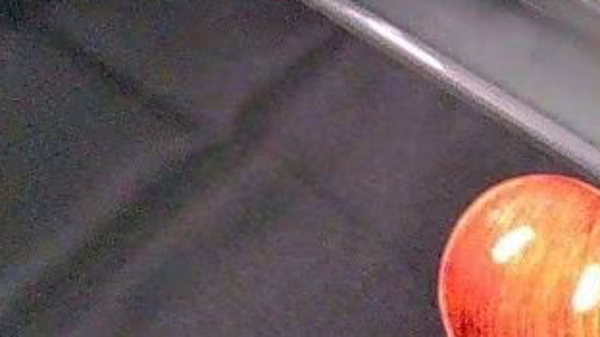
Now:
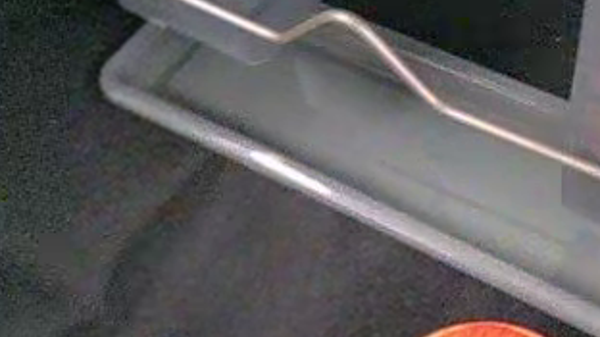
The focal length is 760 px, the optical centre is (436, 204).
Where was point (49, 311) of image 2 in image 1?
[184, 132]
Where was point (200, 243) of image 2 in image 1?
[319, 97]
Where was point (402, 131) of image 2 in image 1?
[504, 30]
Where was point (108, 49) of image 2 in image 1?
out of view
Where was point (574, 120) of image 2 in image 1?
out of view
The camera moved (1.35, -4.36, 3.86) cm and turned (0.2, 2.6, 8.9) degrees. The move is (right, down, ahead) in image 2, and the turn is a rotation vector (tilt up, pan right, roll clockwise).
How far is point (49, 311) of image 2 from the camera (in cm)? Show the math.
Same point in image 1: (184, 132)
Lens distortion: small
Without the rotation = (184, 132) rotated by (-0.2, -2.6, -8.9) degrees = (137, 177)
Parallax in y = 177 - 311 = -134 px
Pixels from centre = 177 - 204 = -27 px
Depth = (focal length × move down - pixels from centre × move ahead) / parallax = (760 × (-4.36) - (-27) × 3.86) / (-134) = (-3313.6 - (-104.22)) / (-134) = -3209.38 / (-134) = 24.0 cm
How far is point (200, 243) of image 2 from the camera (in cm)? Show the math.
Same point in image 1: (319, 97)
Lens distortion: small
Without the rotation = (319, 97) rotated by (-0.2, -2.6, -8.9) degrees = (268, 121)
Parallax in y = 121 - 243 = -122 px
Pixels from centre = 121 - 204 = -83 px
Depth = (focal length × move down - pixels from centre × move ahead) / parallax = (760 × (-4.36) - (-83) × 3.86) / (-122) = (-3313.6 - (-320.38)) / (-122) = -2993.22 / (-122) = 24.5 cm
